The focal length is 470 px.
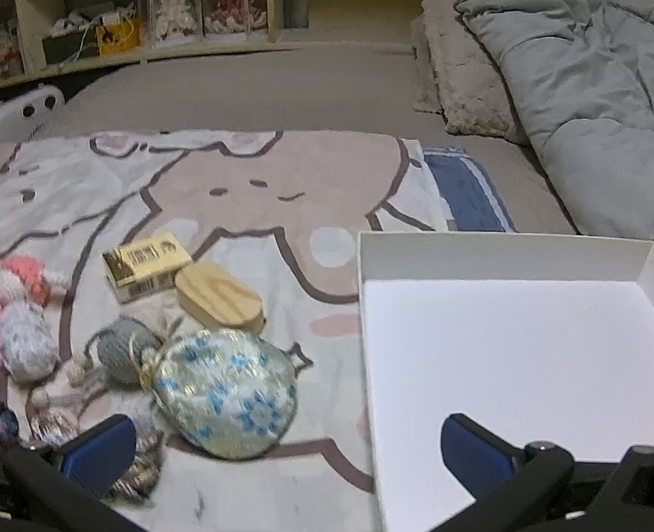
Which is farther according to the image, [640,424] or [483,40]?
[483,40]

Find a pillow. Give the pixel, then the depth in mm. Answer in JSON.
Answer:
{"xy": [461, 76], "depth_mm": 779}

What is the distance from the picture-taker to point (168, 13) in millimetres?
1093

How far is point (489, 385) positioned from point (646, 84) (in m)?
0.57

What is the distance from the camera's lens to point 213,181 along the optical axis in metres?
0.57

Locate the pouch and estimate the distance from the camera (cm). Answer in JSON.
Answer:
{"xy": [229, 394], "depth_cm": 28.8}

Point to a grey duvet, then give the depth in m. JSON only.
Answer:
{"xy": [632, 114], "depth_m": 0.547}

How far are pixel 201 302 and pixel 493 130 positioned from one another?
61.5 centimetres

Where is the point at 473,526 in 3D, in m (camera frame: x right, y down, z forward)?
(0.022, 0.038, 0.060)

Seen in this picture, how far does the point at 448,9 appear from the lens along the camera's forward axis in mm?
864

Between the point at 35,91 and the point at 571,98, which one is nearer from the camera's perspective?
the point at 571,98

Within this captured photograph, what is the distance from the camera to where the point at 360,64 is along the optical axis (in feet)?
3.29

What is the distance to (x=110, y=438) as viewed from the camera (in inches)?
4.12

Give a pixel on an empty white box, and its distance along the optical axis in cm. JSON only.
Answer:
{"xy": [537, 343], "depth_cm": 36.0}

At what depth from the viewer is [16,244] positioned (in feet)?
1.49

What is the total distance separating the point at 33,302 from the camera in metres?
0.37

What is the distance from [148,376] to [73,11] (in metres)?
1.40

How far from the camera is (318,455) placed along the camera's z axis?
0.937 ft

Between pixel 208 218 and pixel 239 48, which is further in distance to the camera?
pixel 239 48

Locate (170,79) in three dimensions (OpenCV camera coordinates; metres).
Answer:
(-0.336, -0.414, 0.941)

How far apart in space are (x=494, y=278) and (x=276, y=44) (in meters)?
0.92
